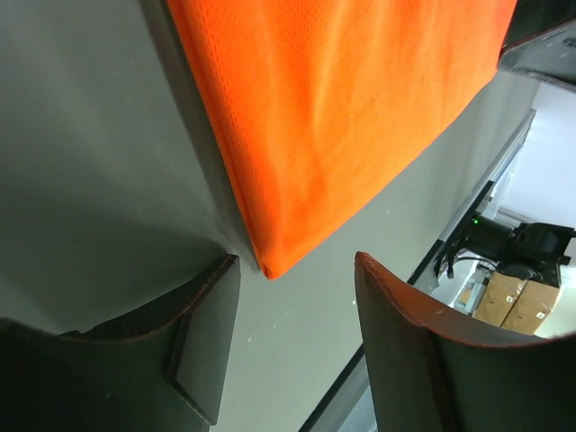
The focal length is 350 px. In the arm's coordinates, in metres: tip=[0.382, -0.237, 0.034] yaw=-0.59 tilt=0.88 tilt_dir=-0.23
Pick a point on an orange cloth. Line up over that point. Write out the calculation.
Orange cloth: pixel (327, 94)
Going straight down, the gripper lands at: (276, 251)
Gap right in the picture ≈ 0.027 m
Gap up in the picture ≈ 0.062 m
Picture right, in the arm's axes = (cos(yaw), sin(yaw)) = (cos(-0.59), sin(-0.59)) = (0.831, -0.556)
Picture up, in the arm's axes = (-sin(yaw), cos(yaw)) = (0.556, 0.831)
Move = gap right × picture right + gap up × picture up = 0.027 × (0.831, -0.556) + 0.062 × (0.556, 0.831) = (0.057, 0.037) m
Target = tip + move = (0.382, -0.237) + (0.057, 0.037) = (0.439, -0.200) m
Distance to move = √(0.057² + 0.037²) = 0.068 m
Lined up already (within 0.02 m)? 0.068 ≥ 0.02, so no
